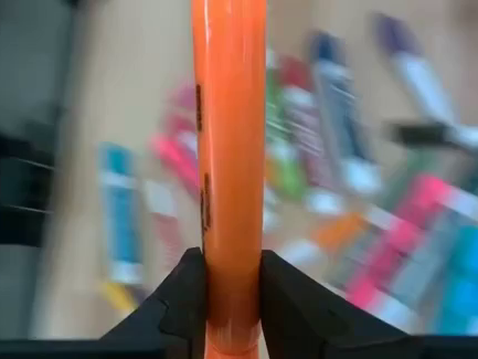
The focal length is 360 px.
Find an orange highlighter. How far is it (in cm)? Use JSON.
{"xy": [229, 20], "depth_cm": 7.7}
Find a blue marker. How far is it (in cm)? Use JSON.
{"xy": [118, 180], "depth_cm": 32.0}
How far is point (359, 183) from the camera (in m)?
0.24
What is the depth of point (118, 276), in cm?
30.4
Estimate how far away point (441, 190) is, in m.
0.22
